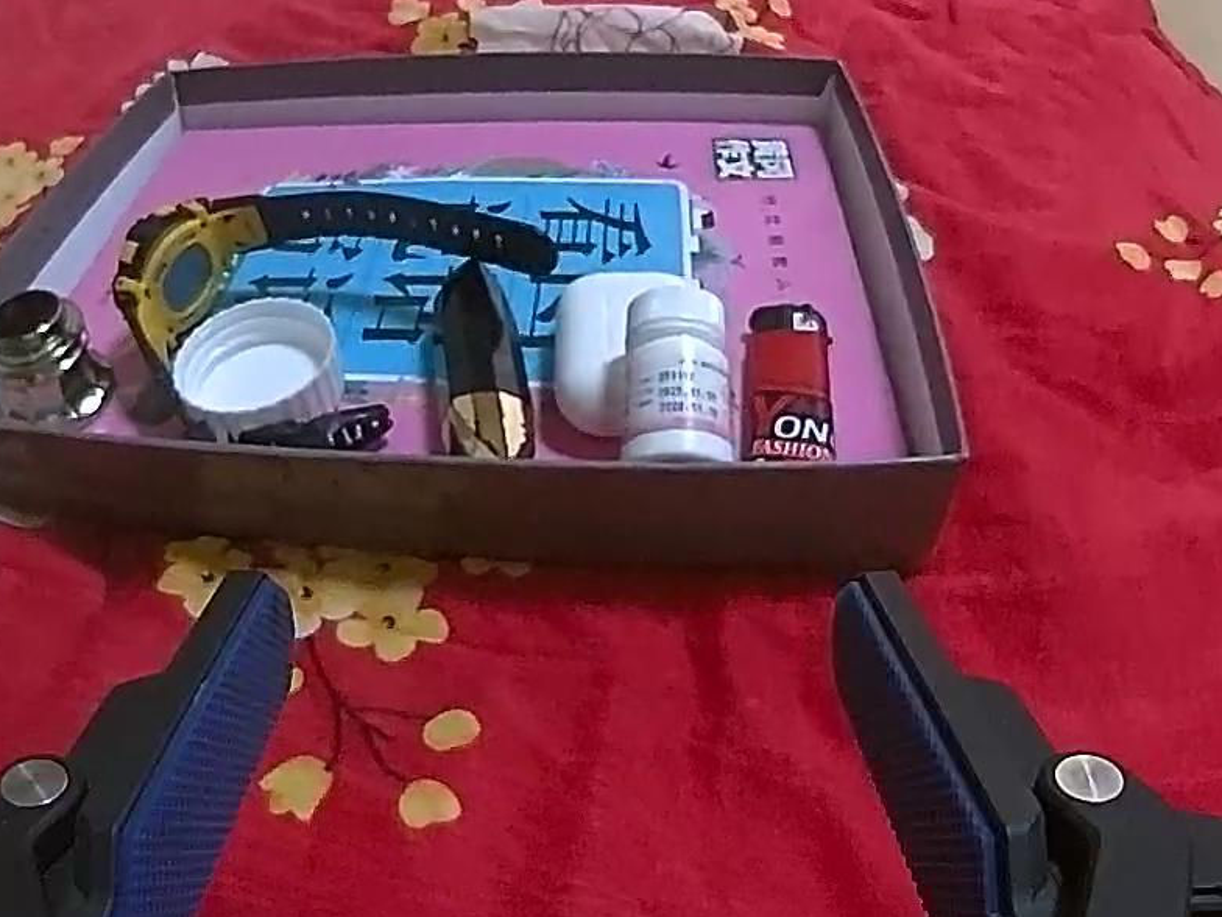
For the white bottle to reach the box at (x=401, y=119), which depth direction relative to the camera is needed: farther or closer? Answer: Farther.
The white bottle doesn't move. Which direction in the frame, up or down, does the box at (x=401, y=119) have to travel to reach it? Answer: Down.
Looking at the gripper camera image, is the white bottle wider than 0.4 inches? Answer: Yep.
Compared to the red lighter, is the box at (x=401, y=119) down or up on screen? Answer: Up.
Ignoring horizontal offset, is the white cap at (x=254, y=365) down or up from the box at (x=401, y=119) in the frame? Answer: Down.
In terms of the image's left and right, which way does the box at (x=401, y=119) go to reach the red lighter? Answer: Right.
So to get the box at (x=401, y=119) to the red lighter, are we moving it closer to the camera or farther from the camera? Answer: Closer.
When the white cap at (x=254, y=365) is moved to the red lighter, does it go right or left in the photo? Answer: Right.
